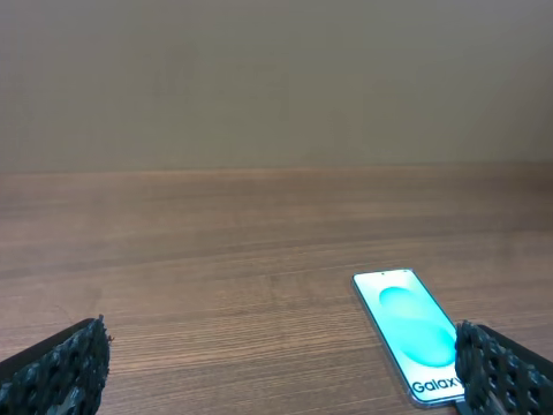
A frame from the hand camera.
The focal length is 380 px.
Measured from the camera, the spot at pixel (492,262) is 16.7 in away.
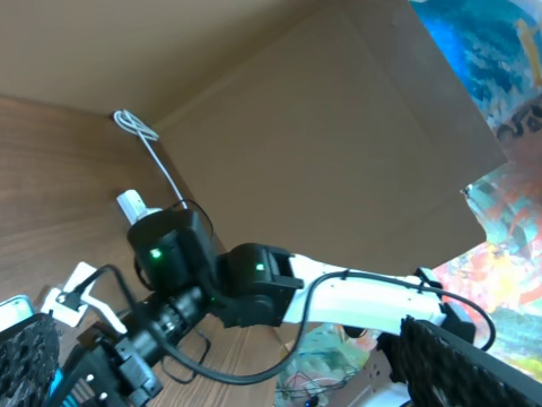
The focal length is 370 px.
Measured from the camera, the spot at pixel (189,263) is 13.8 in away.
